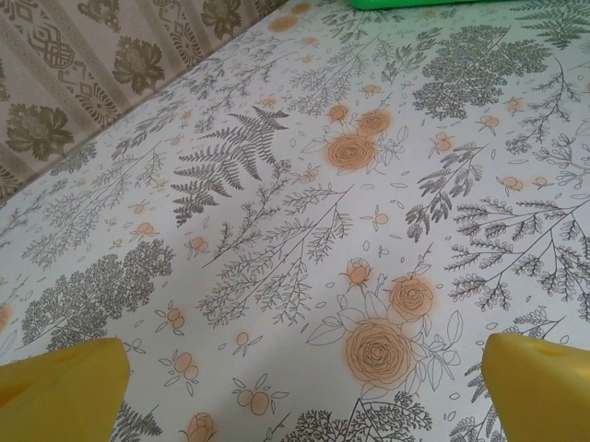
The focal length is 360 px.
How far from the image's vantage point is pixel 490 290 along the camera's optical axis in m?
0.22

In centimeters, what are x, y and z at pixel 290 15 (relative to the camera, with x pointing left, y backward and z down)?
(1.0, -48.7, -28.2)

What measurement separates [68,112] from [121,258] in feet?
0.77

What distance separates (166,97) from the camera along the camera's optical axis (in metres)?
0.43

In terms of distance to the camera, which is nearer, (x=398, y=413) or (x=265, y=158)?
(x=398, y=413)

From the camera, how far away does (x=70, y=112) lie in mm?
424

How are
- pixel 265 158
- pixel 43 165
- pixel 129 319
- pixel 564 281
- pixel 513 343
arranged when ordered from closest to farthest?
pixel 513 343 → pixel 564 281 → pixel 129 319 → pixel 265 158 → pixel 43 165

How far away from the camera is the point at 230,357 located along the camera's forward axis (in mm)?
234

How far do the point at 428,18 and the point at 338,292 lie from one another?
351 millimetres

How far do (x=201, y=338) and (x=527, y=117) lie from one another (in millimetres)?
312

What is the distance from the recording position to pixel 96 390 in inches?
3.22

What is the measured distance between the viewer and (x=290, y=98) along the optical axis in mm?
381

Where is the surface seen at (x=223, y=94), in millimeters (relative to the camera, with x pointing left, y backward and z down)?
(86, -411, -146)

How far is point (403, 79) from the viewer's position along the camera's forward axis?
35.8 cm

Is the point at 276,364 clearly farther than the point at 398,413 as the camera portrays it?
Yes

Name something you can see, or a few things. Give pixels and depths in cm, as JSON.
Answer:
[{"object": "tabletop", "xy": [277, 230], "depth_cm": 28.5}]

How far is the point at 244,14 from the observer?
518mm

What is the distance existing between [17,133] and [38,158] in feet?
0.12
